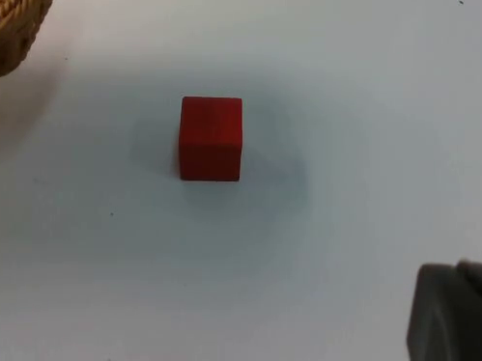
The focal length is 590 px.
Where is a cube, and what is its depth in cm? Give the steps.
Location: (211, 138)
Edges: (210, 97), (210, 180)
Size in the image = 180 - 97 = 83 px
Physical size ≈ 6.7 cm
Distance from the camera = focal length · physical size / size in the image = 590 · 6.7 / 83 = 47.6 cm
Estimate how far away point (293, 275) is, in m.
0.424
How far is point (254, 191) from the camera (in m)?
0.475
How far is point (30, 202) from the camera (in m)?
0.463
